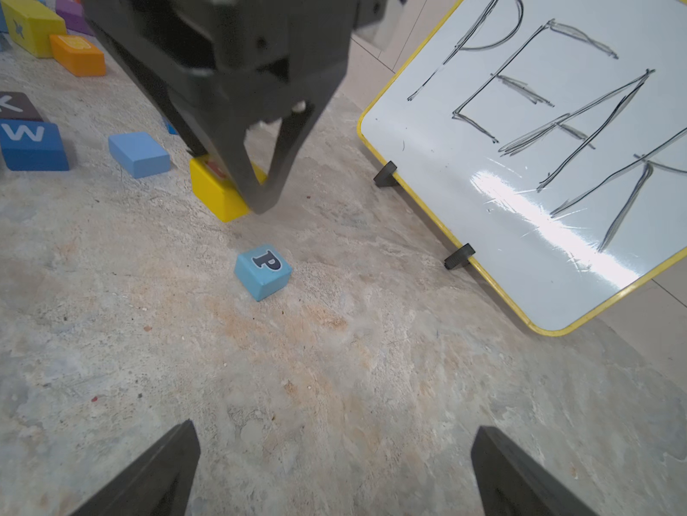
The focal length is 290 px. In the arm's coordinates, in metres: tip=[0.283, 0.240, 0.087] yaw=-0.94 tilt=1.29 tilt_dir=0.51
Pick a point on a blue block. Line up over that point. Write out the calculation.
Blue block: at (261, 269)
Where the gripper would land: (273, 492)
Gap right in the picture: about -0.033 m
Gap up in the picture: about 0.113 m
Picture right, in the arm's axes = (cos(yaw), sin(yaw)) = (cos(-0.94), sin(-0.94)) = (0.590, -0.808)
Picture up, in the arm's axes = (-sin(yaw), cos(yaw)) = (0.808, 0.590)
Move = gap right * picture right + gap up * picture up = -0.033 * (0.590, -0.808) + 0.113 * (0.808, 0.590) = (0.072, 0.093) m
Goal = tip + move = (0.283, 0.240) + (0.072, 0.093) = (0.355, 0.333) m
Distance to move = sqrt(0.072^2 + 0.093^2) = 0.118 m
Lined up before the move (within 0.02 m)? 0.118 >= 0.02, so no
